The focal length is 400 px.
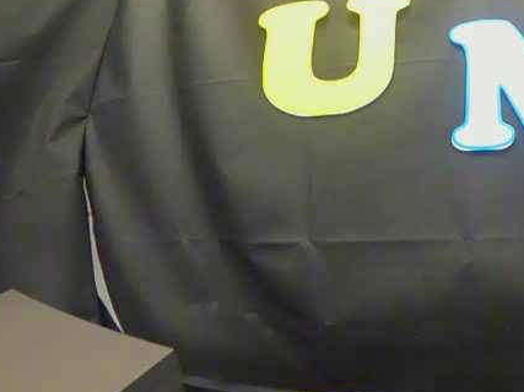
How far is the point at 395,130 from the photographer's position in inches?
29.27

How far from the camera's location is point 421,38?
2.361 ft

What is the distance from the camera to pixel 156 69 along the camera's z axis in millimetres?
976

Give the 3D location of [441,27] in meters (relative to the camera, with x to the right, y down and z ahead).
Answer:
(0.310, -0.403, 0.696)

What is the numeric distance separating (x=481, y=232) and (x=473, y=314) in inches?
7.47

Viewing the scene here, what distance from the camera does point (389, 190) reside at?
2.449 ft

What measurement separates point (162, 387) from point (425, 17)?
82.6 cm

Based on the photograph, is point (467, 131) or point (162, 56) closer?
point (467, 131)

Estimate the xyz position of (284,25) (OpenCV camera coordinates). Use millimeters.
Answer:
(4, -444, 866)

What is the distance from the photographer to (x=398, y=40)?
2.448 ft

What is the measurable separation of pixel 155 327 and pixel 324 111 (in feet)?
2.452

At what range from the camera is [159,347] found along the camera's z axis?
318 mm

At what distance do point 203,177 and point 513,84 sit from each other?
0.691 meters

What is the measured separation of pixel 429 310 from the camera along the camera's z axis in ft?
2.309

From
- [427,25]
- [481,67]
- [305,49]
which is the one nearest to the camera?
[481,67]

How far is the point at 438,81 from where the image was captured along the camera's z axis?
27.46 inches

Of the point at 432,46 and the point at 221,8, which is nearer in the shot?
the point at 432,46

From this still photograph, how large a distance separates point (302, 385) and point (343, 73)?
0.813 metres

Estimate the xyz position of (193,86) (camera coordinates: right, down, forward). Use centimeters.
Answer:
(-19.2, -29.5, 94.7)

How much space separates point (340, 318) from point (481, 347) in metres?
0.305

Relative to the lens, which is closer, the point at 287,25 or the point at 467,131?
the point at 467,131

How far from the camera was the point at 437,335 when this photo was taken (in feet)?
2.288

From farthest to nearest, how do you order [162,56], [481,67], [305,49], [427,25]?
[162,56] → [305,49] → [427,25] → [481,67]
